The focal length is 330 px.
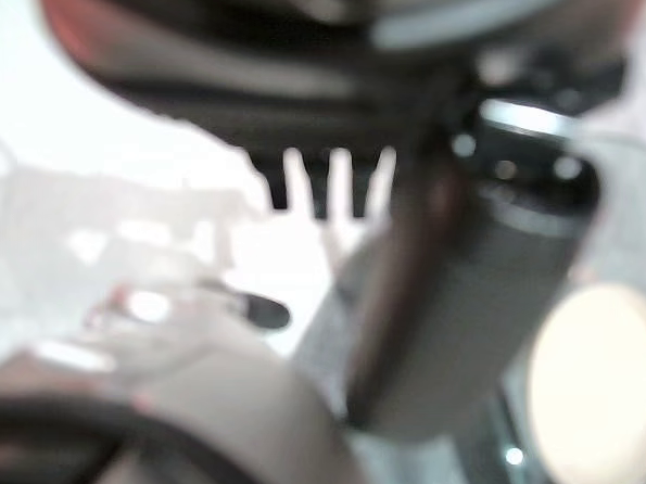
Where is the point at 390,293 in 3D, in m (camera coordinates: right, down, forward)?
(0.012, 0.009, 0.059)

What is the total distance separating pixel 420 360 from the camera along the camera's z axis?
61mm

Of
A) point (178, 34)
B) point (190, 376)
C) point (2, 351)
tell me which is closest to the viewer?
point (178, 34)

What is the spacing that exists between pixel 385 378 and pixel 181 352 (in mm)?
105

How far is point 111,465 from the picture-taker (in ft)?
0.410

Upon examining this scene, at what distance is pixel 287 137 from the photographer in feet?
0.221

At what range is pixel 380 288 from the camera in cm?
6.3

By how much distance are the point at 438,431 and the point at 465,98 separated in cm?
7.3

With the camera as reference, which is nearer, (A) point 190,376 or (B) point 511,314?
(B) point 511,314

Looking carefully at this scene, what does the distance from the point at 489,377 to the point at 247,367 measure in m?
0.062

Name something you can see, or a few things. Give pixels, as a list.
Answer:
- plate [602,391]

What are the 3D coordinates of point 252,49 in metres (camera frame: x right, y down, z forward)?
(-0.009, -0.024, 0.042)

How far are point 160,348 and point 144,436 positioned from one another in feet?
0.164

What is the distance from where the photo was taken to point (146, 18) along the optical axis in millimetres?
41

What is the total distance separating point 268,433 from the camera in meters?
0.073

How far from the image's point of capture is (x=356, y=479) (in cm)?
7.9

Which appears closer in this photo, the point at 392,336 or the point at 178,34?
the point at 178,34

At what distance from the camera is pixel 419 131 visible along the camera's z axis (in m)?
0.054
